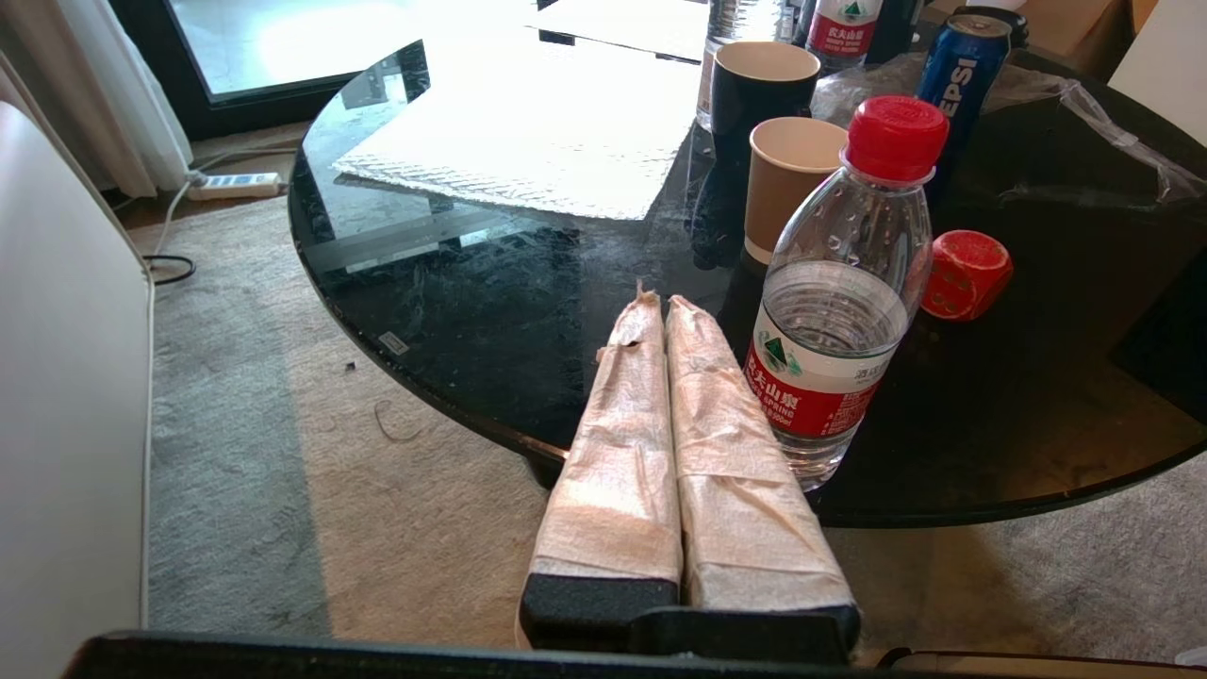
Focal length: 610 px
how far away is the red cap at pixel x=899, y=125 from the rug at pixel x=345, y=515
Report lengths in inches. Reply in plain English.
The distance separating the rug at pixel x=345, y=515 and the red cap at pixel x=899, y=125 is roughly 32 in.

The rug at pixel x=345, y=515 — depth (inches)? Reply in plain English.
The rug at pixel x=345, y=515 has a depth from the camera of 32 in.

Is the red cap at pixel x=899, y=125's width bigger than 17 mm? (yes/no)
yes

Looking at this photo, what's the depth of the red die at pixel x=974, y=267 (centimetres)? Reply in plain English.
Measured from the camera, the red die at pixel x=974, y=267 is 41 cm away.

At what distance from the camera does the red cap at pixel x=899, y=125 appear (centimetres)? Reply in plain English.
The red cap at pixel x=899, y=125 lies at roughly 21 cm from the camera.

